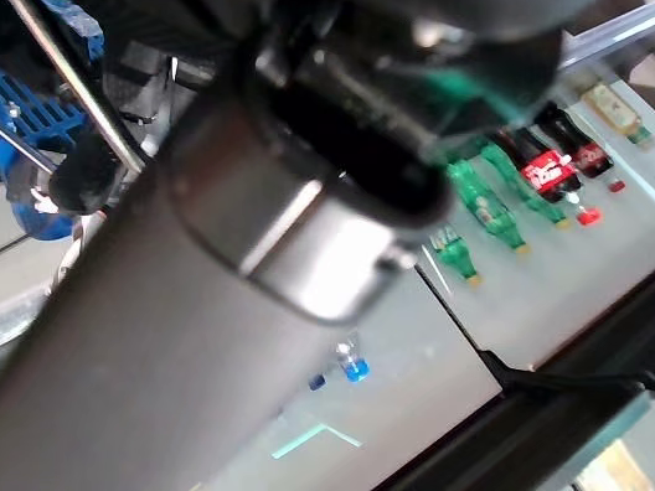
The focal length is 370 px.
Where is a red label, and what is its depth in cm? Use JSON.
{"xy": [548, 169], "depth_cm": 56.9}
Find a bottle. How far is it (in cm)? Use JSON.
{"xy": [503, 223], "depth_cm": 74.7}
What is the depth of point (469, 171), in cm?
79.5
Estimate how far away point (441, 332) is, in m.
0.704
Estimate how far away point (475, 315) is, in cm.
71.5
